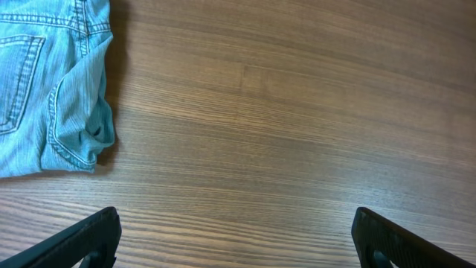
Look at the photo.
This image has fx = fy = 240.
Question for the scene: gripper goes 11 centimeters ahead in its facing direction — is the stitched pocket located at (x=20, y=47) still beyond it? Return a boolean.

true

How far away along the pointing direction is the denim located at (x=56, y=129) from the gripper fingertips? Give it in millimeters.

137 millimeters from the fingertips.

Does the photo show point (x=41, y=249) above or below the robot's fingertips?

In the photo, point (x=41, y=249) is below the robot's fingertips.

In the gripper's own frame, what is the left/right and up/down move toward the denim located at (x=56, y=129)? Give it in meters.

It's 0.175 meters to the left and 0.025 meters down.

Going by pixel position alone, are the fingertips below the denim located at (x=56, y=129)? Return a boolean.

True.

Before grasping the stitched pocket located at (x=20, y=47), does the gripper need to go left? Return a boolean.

true

